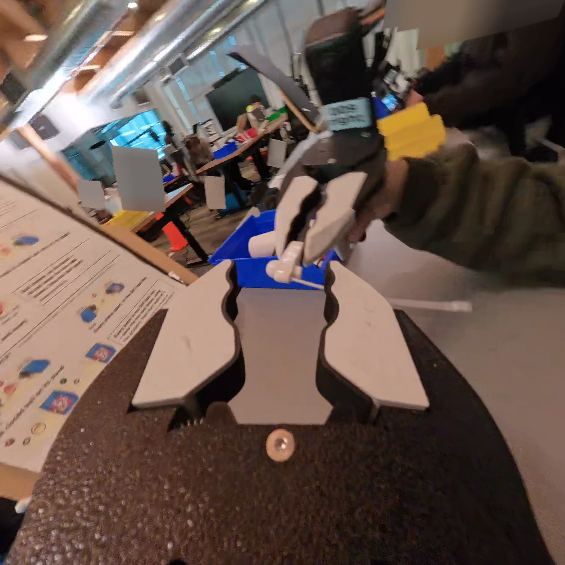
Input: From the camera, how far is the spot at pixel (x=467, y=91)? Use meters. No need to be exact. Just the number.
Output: 0.73
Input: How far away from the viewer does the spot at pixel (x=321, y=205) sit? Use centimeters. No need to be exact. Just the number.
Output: 23
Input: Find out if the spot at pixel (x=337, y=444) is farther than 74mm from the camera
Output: No.
